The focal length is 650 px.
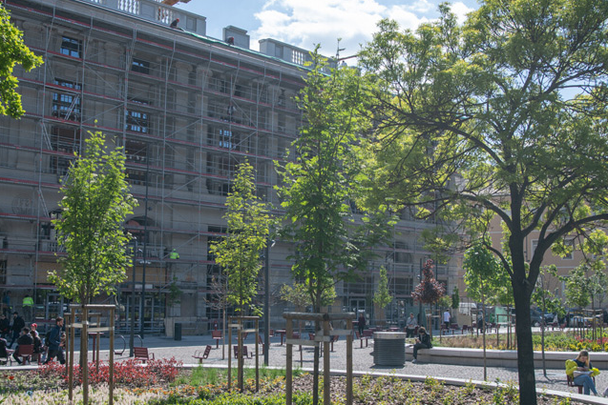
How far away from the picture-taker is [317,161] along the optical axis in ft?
26.4

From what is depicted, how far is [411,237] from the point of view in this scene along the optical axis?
51052 mm

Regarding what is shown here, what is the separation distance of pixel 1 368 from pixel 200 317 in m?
20.8

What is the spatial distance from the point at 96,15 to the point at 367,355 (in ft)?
72.9

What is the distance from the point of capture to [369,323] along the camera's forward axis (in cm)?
4577

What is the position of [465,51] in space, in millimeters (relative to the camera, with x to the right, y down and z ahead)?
(2531, -2366, 10366)

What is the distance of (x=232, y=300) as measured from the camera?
722 inches

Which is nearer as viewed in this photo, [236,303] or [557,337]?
[236,303]

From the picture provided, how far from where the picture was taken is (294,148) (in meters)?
8.43

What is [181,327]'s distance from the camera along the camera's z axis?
3477 centimetres

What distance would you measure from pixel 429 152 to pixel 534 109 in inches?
82.5

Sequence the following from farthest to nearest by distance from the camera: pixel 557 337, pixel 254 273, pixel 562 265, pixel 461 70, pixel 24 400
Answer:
pixel 562 265
pixel 557 337
pixel 254 273
pixel 24 400
pixel 461 70

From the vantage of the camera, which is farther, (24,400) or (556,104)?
(24,400)

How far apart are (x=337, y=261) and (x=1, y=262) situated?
1049 inches

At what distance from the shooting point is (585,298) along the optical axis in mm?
39801

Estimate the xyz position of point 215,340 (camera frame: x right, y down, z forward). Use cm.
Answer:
(-407, 634, 2943)

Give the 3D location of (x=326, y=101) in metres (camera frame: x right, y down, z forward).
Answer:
(0.28, -1.26, 8.18)

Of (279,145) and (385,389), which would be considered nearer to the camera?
(385,389)

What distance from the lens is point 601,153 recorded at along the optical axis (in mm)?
9192

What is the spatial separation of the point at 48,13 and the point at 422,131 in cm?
2738

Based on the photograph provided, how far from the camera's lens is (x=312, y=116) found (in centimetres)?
823

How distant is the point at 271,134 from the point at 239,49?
5.68 m

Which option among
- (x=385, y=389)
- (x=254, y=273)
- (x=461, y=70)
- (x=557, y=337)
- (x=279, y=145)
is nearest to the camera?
(x=461, y=70)
